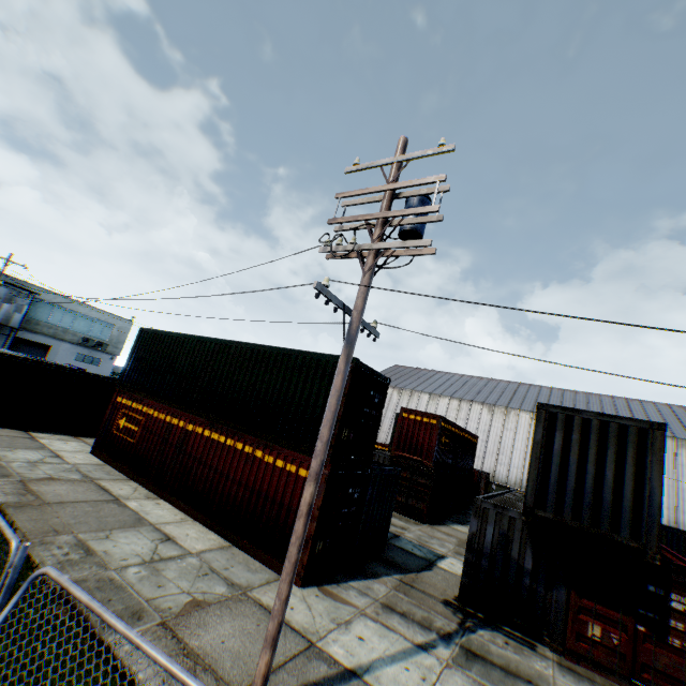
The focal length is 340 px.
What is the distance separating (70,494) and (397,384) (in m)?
46.6

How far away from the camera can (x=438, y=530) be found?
60.7 ft

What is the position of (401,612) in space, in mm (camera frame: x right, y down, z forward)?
(1477, 6816, 8672)

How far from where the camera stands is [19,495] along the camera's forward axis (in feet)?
30.9

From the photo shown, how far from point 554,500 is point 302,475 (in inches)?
254

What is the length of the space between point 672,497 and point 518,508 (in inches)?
1374

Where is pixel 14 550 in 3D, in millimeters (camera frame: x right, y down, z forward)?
(-3300, 2083, 3445)

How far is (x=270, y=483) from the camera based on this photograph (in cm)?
1004

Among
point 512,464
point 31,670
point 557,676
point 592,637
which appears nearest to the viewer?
point 31,670

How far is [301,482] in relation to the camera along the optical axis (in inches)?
375

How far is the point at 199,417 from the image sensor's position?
485 inches

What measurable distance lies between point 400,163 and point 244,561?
34.0 ft

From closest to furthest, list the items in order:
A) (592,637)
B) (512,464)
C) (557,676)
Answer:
(557,676) < (592,637) < (512,464)

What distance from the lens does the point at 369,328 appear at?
6781 millimetres

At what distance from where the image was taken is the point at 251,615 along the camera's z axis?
6934 millimetres

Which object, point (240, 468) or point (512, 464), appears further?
point (512, 464)

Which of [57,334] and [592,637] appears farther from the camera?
[57,334]

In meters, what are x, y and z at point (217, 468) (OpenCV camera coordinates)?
(-4.14, 4.14, 11.28)

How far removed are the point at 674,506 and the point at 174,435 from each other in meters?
44.7

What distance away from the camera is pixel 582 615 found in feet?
28.6

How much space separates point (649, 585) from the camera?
27.2ft

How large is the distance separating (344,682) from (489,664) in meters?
3.78

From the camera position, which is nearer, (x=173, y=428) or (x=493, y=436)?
(x=173, y=428)
